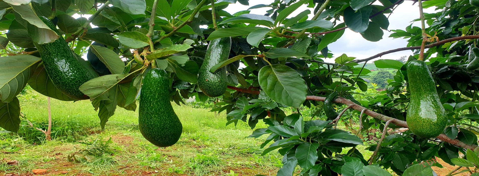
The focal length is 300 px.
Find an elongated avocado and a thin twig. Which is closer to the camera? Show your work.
Elongated avocado: at (62, 64), depth ≈ 61.5 cm
Thin twig: at (380, 140), depth ≈ 82.1 cm
Depths: 61.5 < 82.1
Answer: elongated avocado
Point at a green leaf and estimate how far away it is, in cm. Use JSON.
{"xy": [232, 32], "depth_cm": 67.9}
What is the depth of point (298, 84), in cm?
68.3
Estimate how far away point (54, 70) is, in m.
0.616
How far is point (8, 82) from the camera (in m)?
0.639
